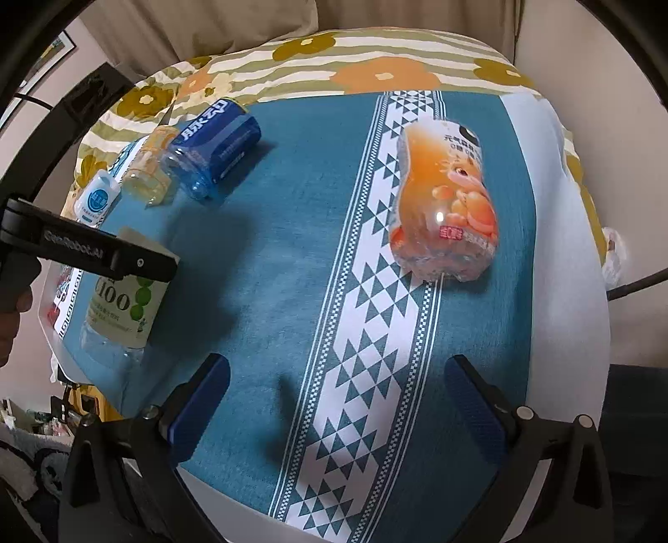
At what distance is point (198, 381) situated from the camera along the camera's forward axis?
0.266ft

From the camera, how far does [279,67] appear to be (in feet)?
2.07

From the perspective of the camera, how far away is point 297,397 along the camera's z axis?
145mm

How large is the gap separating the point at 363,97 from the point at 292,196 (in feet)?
0.49

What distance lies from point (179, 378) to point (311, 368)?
4.30 inches

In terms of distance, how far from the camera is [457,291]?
5.69 inches

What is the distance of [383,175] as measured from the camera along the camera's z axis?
18.2 cm

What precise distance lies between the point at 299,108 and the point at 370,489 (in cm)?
34.6

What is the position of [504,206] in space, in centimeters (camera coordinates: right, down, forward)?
(12.5, -5.8, 15.3)

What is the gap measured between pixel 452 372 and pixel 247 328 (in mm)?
129

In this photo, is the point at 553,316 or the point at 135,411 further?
the point at 135,411

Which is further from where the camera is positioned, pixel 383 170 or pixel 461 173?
pixel 383 170

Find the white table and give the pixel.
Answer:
(560, 376)

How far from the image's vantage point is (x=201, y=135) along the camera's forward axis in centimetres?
16.5

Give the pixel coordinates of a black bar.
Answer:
[96,249]

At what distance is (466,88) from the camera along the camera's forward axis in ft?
1.43

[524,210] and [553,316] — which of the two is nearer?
[553,316]

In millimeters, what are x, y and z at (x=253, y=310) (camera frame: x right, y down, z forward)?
(-56, 17, 169)

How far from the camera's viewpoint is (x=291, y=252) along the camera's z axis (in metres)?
0.18
